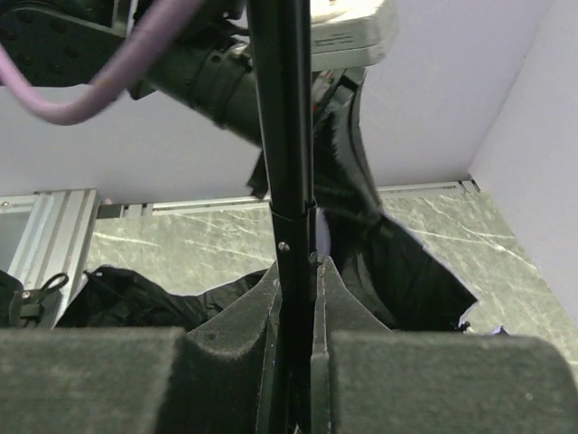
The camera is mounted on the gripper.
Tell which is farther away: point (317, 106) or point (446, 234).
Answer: Point (446, 234).
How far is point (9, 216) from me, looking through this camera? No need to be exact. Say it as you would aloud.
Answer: Six hundred fifty millimetres.
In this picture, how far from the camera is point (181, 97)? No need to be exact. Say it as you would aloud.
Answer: Two hundred fifty-three millimetres.
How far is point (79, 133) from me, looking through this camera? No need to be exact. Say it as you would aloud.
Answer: Six hundred fourteen millimetres.
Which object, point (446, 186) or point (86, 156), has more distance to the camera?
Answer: Point (446, 186).
